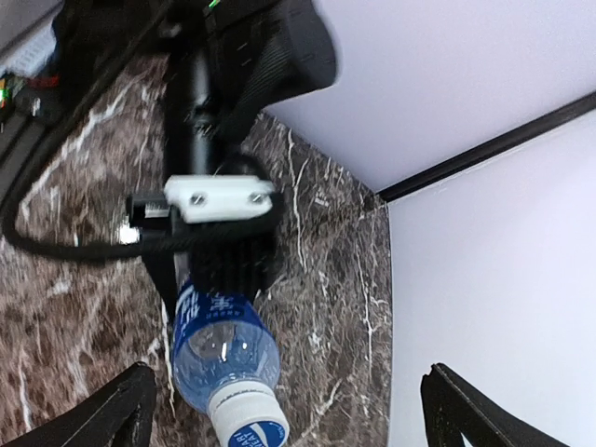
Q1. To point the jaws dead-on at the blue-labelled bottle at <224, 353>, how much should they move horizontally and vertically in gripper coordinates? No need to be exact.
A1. 3 cm to the left and 3 cm down

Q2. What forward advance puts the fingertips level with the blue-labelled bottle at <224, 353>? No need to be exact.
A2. about 4 cm

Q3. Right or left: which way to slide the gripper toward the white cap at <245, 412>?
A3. left

